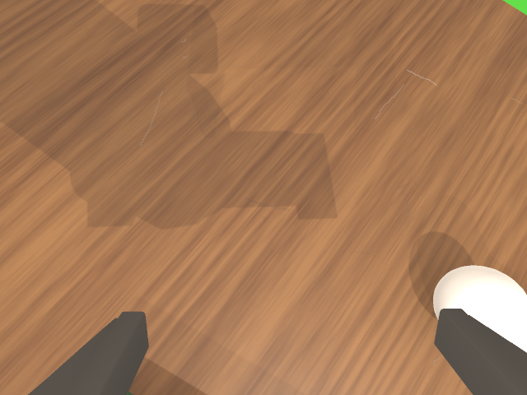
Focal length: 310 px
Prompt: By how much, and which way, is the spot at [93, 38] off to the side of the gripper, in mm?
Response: Around 112 mm to the left.

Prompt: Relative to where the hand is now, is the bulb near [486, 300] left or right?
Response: Right for the bulb near [486, 300].

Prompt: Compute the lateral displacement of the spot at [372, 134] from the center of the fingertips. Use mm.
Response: Best guess: 61 mm to the right.

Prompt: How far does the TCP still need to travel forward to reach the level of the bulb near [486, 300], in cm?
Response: I'd say 4.0 cm.

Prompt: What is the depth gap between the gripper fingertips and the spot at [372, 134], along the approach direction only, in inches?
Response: Roughly 4.7 in ahead of the tips.

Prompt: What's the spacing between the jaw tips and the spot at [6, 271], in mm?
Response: roughly 149 mm

